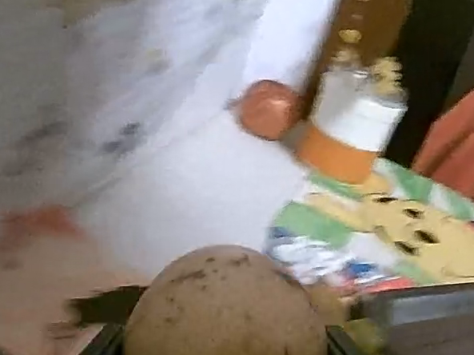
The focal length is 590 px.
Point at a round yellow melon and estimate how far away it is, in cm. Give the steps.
Pixel: (226, 341)
Opposite edges: (124, 348), (326, 348)
Apparent size = 326 - 124 = 202 px
Real size ≈ 4.5 cm
Distance = focal length * real size / apparent size = 590 * 4.5 / 202 = 13.1 cm
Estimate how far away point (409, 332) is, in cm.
37.5
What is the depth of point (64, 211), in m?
0.342
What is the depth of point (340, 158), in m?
0.554
